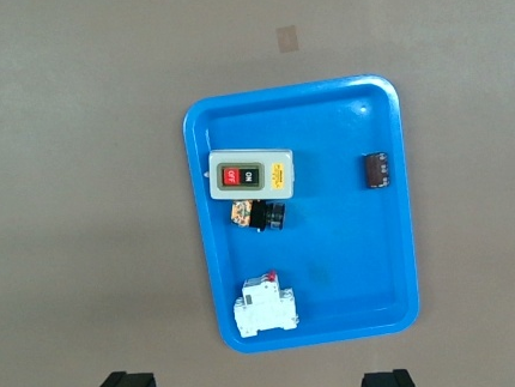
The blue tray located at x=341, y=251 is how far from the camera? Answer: 62.1 cm.
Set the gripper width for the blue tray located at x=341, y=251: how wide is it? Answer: 26.3 cm.
